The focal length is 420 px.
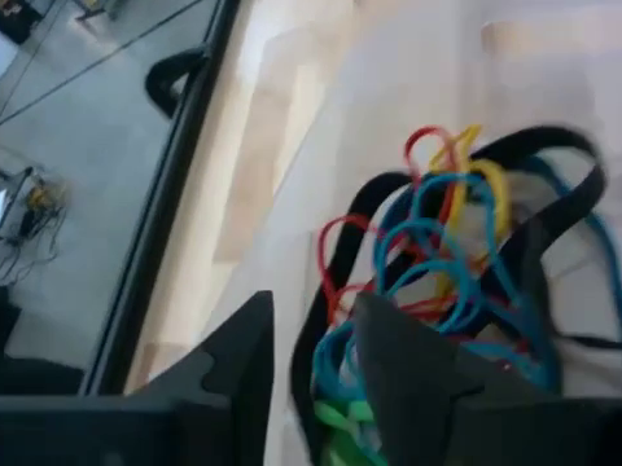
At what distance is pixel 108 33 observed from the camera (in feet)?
11.91

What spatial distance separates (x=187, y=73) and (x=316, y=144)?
18.5 cm

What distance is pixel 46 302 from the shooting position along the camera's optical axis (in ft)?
6.96

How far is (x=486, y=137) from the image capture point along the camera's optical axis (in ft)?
0.72

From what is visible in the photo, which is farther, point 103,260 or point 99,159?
point 99,159

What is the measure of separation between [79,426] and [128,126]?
9.421 ft

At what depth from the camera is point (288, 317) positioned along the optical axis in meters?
0.23

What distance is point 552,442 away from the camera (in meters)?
0.04

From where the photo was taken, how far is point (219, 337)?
77 mm

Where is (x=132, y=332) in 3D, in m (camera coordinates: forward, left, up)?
(0.282, 0.124, -0.069)

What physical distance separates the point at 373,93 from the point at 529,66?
8.8 centimetres

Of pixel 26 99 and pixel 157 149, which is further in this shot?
pixel 26 99

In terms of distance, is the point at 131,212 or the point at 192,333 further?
the point at 131,212

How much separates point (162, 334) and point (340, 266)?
15.6 centimetres

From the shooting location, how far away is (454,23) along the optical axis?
0.27 meters

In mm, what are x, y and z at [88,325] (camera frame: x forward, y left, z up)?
(1833, 1017, -425)

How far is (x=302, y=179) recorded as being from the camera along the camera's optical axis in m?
0.28
